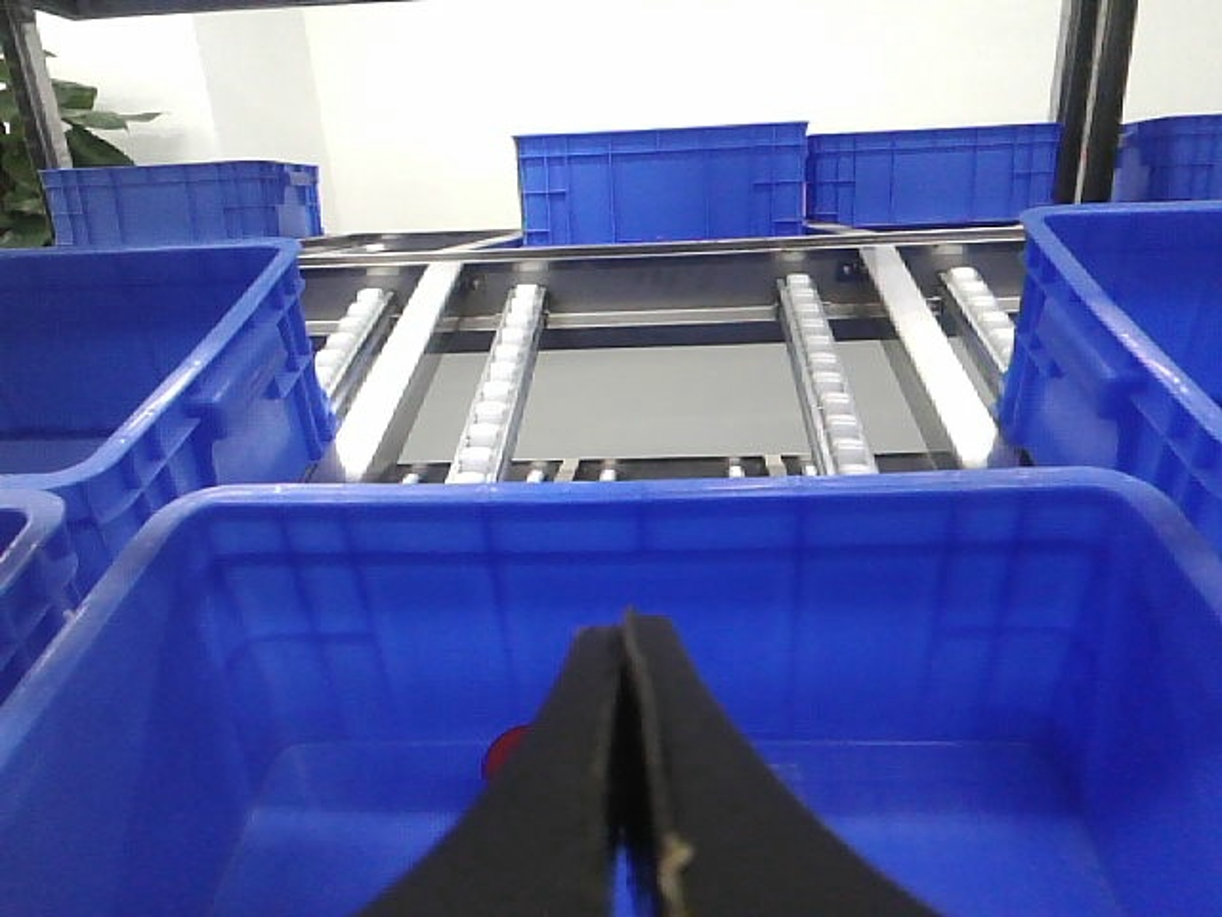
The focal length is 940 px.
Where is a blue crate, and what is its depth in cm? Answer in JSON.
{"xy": [690, 182], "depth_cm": 140.0}
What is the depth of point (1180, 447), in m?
0.467
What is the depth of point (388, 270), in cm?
106.7
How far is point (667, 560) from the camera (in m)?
0.425
